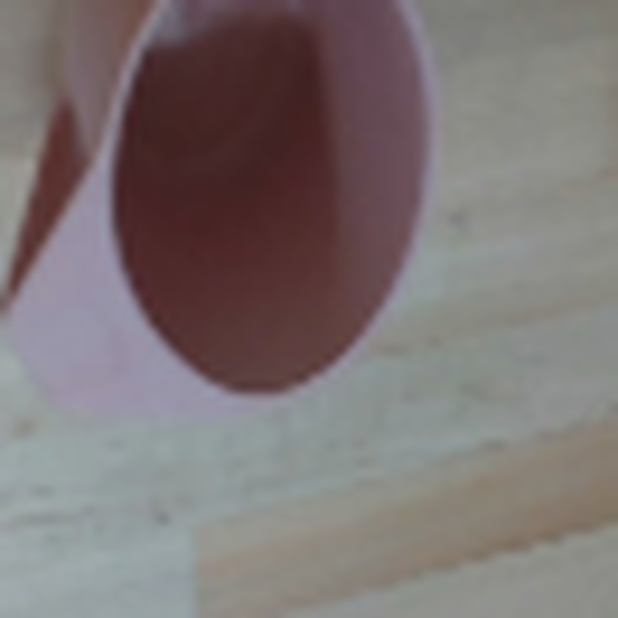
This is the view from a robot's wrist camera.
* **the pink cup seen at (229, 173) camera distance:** 0.329 meters.
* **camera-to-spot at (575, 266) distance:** 0.384 meters.
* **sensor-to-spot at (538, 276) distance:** 0.382 meters.
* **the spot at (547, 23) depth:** 0.355 meters.
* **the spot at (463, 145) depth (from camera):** 0.360 meters.
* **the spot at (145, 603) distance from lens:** 0.376 meters.
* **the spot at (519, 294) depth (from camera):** 0.382 meters.
